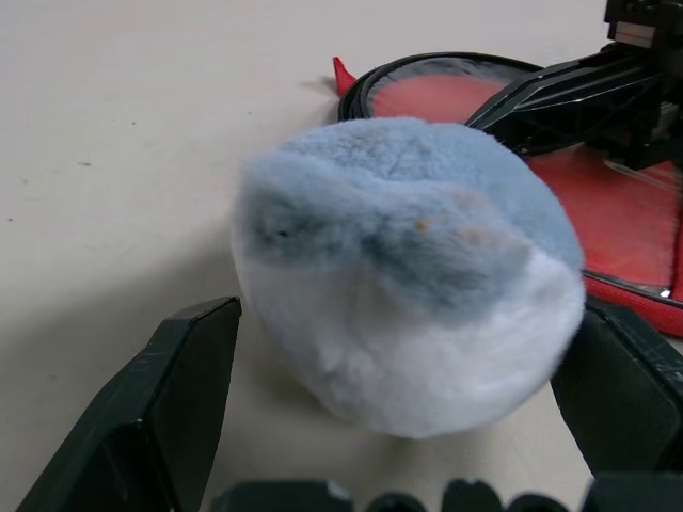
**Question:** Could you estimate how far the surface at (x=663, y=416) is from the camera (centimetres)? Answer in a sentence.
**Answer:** The depth of the surface at (x=663, y=416) is 6.1 centimetres.

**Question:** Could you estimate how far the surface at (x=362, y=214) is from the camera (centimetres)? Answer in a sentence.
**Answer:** The depth of the surface at (x=362, y=214) is 6.1 centimetres.

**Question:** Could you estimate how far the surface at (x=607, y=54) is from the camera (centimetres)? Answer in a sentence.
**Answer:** The depth of the surface at (x=607, y=54) is 16.1 centimetres.

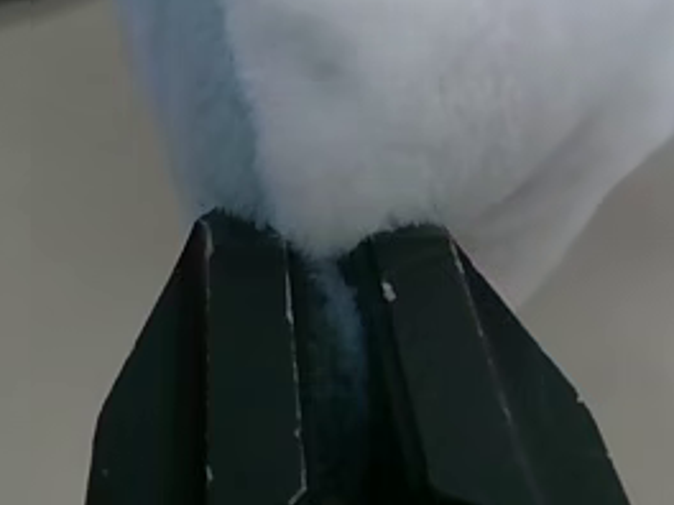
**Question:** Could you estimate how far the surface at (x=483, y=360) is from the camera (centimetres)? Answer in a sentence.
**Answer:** The depth of the surface at (x=483, y=360) is 7.1 centimetres.

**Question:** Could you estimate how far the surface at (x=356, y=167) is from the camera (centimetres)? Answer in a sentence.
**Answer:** The depth of the surface at (x=356, y=167) is 7.9 centimetres.

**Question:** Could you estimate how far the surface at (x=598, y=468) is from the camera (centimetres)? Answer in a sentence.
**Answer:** The depth of the surface at (x=598, y=468) is 7.0 centimetres.

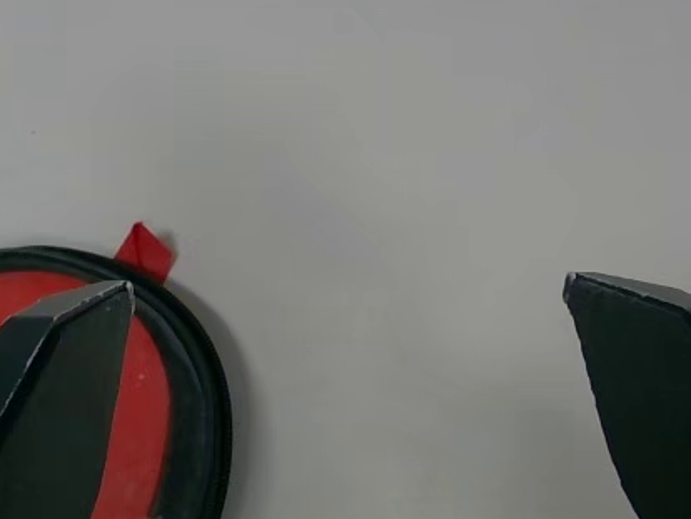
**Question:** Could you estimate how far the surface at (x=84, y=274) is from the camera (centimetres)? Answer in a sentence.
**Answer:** The depth of the surface at (x=84, y=274) is 25.3 centimetres.

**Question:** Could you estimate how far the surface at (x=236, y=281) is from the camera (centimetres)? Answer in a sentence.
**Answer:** The depth of the surface at (x=236, y=281) is 26.3 centimetres.

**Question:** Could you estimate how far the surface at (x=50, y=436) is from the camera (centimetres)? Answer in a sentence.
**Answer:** The depth of the surface at (x=50, y=436) is 6.8 centimetres.

